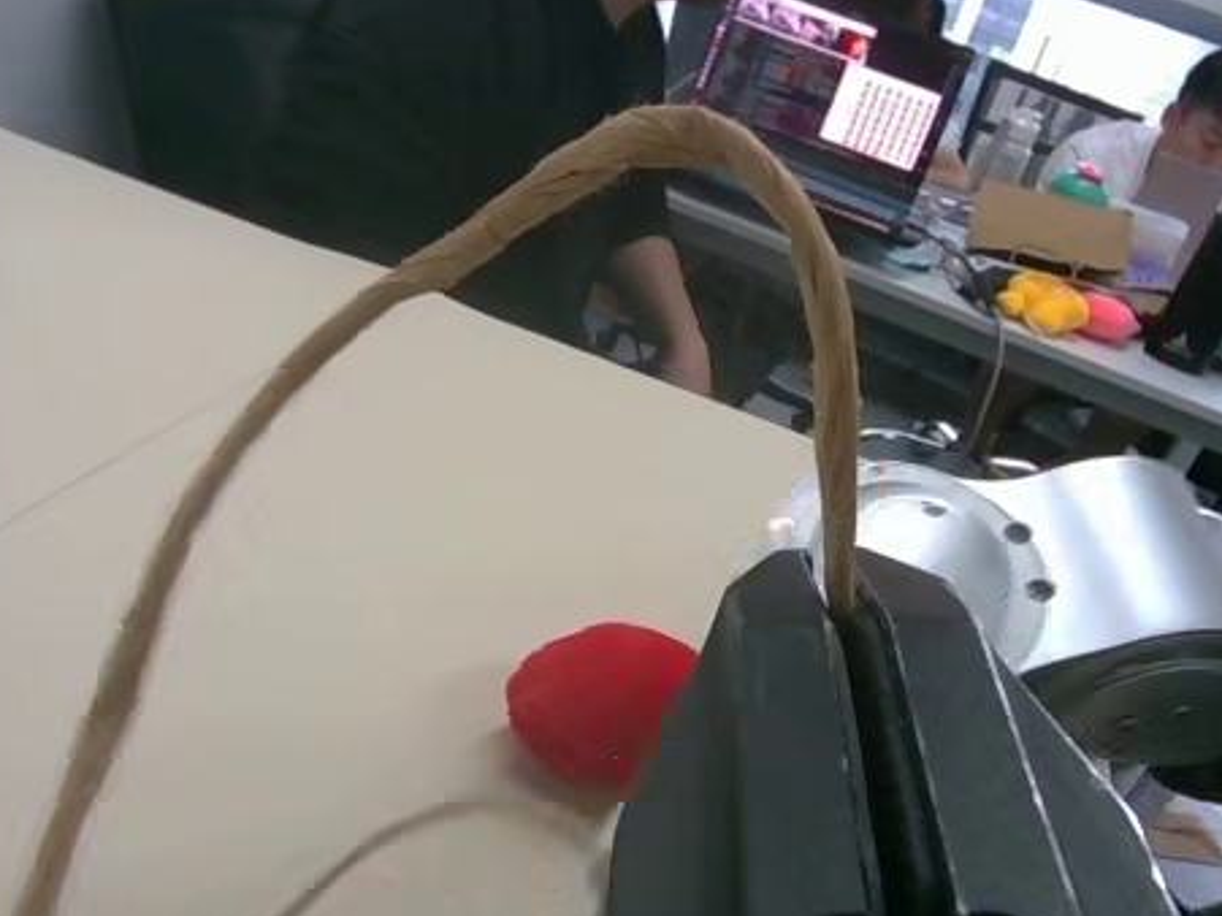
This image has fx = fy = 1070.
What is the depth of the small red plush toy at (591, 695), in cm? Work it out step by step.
Physical size ≈ 5.4 cm
Edges: (556, 772), (624, 624)
Apparent size = √((624 − 556)² + (772 − 624)²) = 163 px
Depth = focal length × physical size ÷ apparent size = 1070 × 5.4 ÷ 163 = 35.4 cm
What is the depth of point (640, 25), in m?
1.02
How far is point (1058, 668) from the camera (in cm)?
21.2
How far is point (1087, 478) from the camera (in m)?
0.24
